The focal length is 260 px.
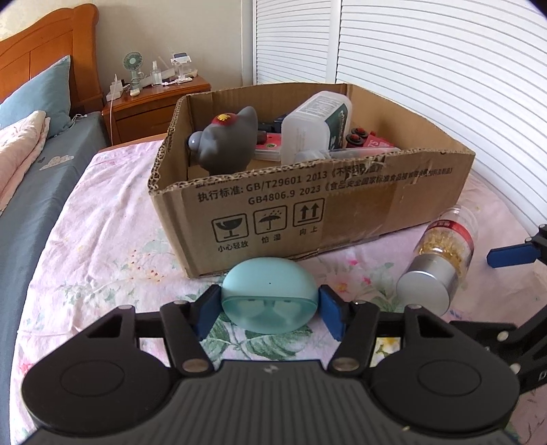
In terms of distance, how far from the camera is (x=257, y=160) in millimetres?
257

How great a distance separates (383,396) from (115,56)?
1531 mm

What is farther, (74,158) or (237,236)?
(74,158)

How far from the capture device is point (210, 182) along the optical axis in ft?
0.410

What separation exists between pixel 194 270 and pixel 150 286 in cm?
3.9

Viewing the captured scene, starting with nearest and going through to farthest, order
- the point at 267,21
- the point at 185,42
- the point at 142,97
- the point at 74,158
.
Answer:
the point at 74,158 → the point at 142,97 → the point at 267,21 → the point at 185,42

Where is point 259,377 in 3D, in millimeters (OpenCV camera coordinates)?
(-3, 36, 55)

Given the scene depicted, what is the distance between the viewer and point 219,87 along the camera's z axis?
1323 mm

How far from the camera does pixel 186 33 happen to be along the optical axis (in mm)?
1021

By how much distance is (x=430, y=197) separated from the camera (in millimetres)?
181

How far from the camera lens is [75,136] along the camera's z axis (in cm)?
67.2

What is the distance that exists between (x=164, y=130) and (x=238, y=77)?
0.646 m

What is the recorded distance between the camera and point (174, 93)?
0.894 meters

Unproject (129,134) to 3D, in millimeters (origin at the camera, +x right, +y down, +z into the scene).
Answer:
(-605, -409, 920)

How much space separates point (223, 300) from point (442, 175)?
18.7cm

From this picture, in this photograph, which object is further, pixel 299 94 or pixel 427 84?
pixel 427 84

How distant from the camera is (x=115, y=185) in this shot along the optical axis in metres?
0.268

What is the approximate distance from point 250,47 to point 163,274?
1484mm

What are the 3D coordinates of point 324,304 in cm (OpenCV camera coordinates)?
(2.9, 4.0, 13.1)

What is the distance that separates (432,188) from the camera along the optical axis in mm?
174

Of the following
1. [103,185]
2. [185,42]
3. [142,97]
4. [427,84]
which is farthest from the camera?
[185,42]

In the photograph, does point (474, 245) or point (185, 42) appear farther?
point (185, 42)

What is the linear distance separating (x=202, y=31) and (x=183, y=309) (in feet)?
4.941
